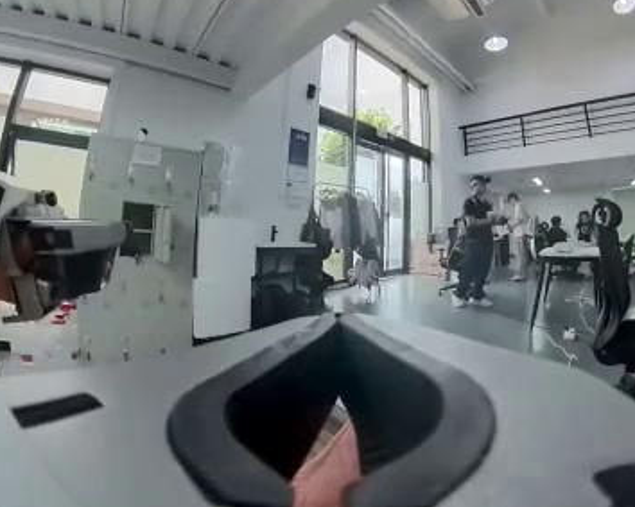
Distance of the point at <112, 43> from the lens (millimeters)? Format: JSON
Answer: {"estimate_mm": 1665}
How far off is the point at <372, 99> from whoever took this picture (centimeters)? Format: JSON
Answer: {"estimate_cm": 446.6}
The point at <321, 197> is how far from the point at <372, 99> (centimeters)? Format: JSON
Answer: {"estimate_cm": 248.5}
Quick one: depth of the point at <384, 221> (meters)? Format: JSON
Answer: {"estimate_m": 4.941}
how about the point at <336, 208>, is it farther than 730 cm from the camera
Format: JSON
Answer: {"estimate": false}
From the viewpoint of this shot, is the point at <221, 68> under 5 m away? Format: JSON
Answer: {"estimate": true}
